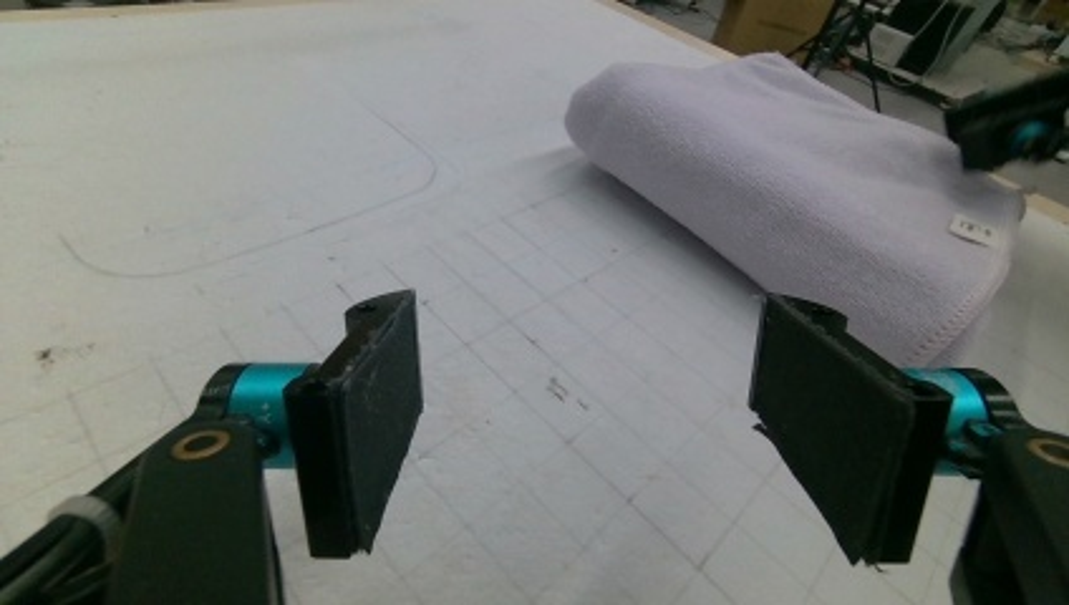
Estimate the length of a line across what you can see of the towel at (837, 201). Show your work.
True size ≈ 17.9 cm
Opposite edges: (607, 71), (995, 291)
Size in the image = √((995 - 607)² + (291 - 71)²) = 446 px
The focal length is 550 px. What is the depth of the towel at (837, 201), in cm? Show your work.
Depth = focal length · true size / size in the image = 550 · 17.9 / 446 = 22.1 cm
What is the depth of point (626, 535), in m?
0.15
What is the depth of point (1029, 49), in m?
3.90
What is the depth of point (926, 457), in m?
0.07
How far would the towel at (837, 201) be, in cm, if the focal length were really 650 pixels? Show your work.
Depth = focal length · true size / size in the image = 650 · 17.9 / 446 = 26.1 cm
